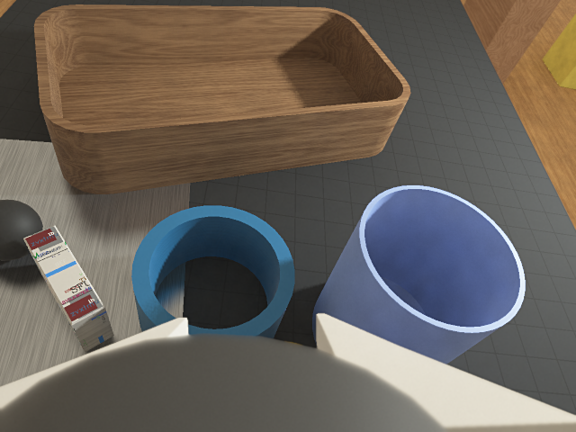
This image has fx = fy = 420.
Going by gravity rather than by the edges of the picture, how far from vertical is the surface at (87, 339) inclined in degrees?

0

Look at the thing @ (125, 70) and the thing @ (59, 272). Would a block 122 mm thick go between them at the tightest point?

no

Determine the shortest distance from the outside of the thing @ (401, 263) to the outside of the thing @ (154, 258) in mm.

22

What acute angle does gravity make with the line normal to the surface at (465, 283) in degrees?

90

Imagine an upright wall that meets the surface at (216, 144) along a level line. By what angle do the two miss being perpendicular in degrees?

90

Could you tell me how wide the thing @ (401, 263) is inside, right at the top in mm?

84

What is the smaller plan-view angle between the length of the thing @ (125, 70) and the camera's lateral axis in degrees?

21

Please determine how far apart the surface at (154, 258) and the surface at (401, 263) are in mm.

168

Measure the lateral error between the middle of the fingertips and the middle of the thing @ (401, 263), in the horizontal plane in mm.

124

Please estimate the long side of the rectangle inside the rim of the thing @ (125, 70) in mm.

287

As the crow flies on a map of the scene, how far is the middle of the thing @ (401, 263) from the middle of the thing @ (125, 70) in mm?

243

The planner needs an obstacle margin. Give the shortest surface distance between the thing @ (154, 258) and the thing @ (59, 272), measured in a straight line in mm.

16

